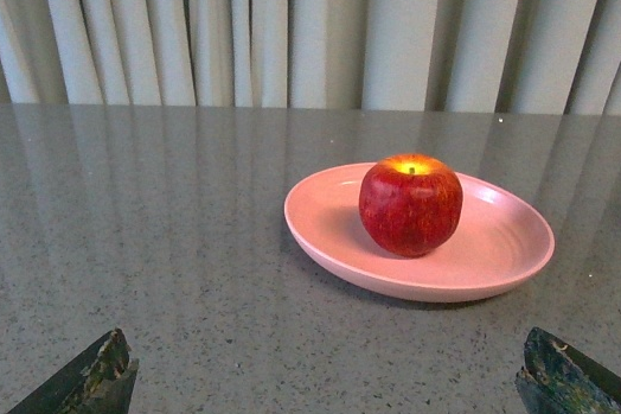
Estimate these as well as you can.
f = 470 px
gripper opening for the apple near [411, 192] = 68 mm
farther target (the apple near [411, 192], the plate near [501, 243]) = the plate
